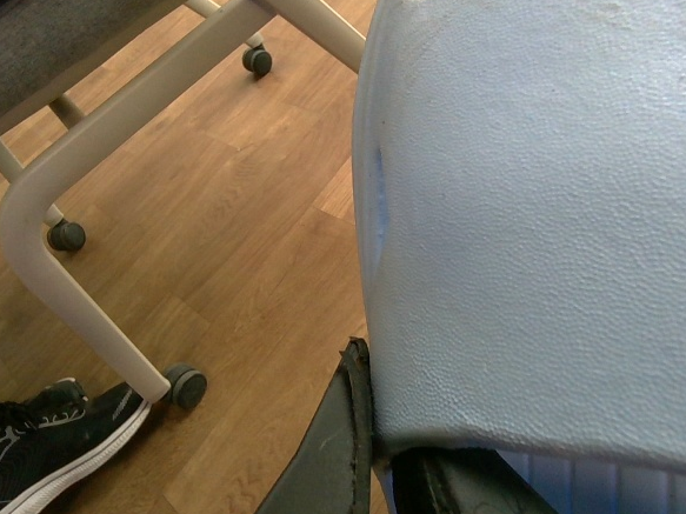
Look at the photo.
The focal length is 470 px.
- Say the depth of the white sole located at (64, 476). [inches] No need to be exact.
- 22 in
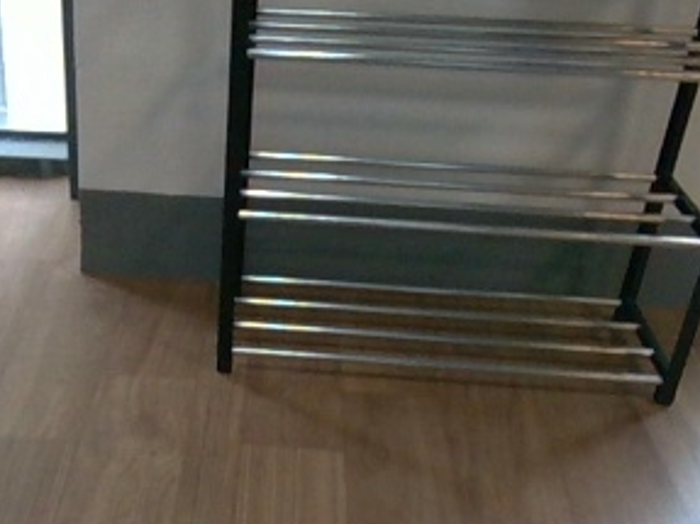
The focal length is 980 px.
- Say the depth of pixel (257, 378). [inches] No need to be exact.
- 42 in
